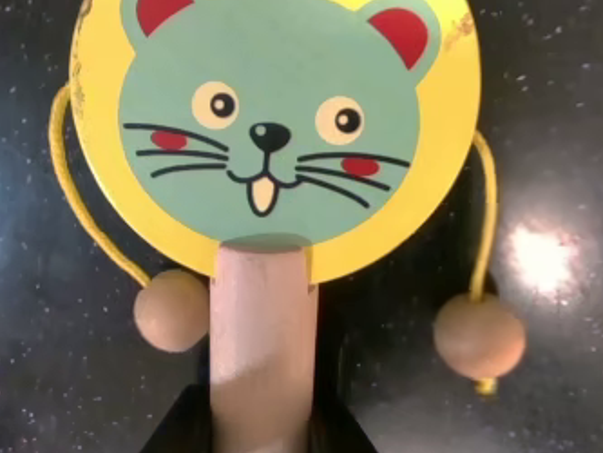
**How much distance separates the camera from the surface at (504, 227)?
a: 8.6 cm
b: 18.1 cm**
a

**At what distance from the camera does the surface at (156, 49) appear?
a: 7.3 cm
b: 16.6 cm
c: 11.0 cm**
a

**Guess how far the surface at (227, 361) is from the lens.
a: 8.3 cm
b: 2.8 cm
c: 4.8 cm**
a

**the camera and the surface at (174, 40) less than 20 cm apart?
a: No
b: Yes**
b

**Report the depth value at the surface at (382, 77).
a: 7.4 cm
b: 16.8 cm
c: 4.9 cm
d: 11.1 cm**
a

